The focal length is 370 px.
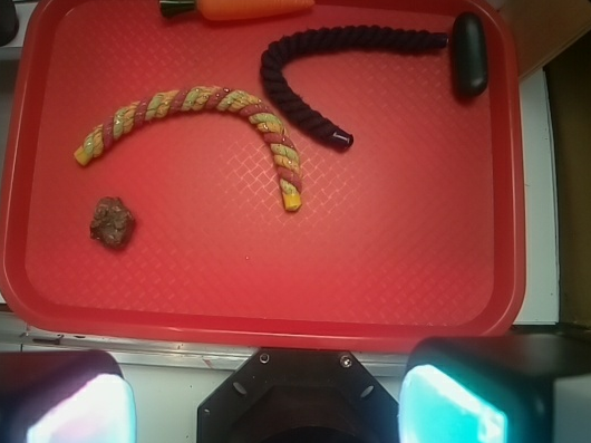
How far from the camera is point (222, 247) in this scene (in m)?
0.289

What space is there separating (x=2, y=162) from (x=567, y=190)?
0.482 metres

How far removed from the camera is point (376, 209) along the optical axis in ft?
0.993

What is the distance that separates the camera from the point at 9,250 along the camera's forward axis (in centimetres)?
26.7

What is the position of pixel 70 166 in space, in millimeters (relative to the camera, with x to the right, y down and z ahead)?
(-187, -47, 289)

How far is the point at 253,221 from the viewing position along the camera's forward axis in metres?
0.294

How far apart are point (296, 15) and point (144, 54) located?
136 mm

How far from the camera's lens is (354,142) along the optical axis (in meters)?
0.308

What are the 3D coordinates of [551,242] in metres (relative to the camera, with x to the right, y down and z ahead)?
(0.213, 0.017, 0.313)

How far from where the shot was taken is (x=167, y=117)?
0.299 meters

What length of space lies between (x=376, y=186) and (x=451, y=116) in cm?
8.9

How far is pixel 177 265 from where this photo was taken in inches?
11.21

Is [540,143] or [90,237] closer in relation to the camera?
[90,237]

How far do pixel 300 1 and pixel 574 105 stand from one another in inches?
9.59

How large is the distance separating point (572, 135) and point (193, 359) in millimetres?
359

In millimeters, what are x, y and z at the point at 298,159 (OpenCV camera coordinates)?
(2, -49, 294)

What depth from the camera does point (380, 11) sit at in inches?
12.89

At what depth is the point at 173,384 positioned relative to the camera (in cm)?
27.4

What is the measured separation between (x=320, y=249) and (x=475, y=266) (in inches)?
4.92
